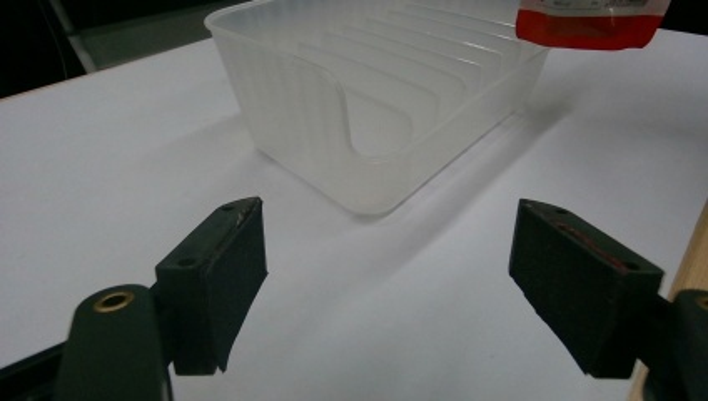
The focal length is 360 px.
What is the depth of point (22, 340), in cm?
16.8
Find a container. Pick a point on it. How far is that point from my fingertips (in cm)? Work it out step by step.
Where the fingertips would meet: pixel (385, 224), depth: about 11.4 cm
Container: pixel (368, 107), depth: about 29.1 cm
Ahead = object depth - fingertip depth = 29.1 - 11.4 = 17.7 cm
Right of the fingertips: about 0.2 cm
Down from the fingertips: about -8.2 cm
Total distance = sqrt(ahead^2 + right^2 + down^2) = sqrt(17.7^2 + 0.2^2 + (-8.2)^2) = 19.5 cm
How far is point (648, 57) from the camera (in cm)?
38.4
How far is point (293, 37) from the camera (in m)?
0.26
